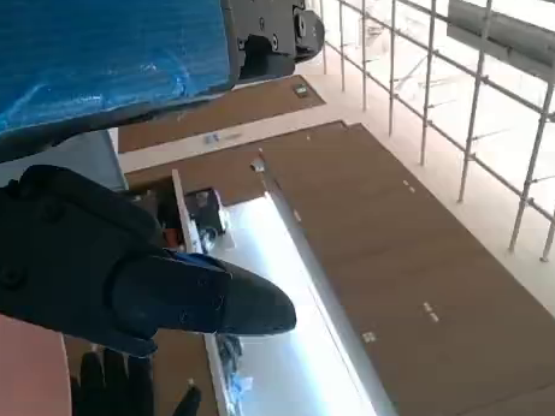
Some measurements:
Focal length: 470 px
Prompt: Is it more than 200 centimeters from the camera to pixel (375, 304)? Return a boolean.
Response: True

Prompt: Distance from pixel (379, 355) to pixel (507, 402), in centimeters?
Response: My estimate is 63.5 centimeters.

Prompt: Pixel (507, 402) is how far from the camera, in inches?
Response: It's roughly 95.9 inches from the lens.

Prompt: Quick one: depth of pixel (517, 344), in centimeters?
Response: About 267.3 centimeters.

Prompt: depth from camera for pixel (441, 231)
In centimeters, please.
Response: The depth is 333.6 centimeters.

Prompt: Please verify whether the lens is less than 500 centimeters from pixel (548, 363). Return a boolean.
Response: True

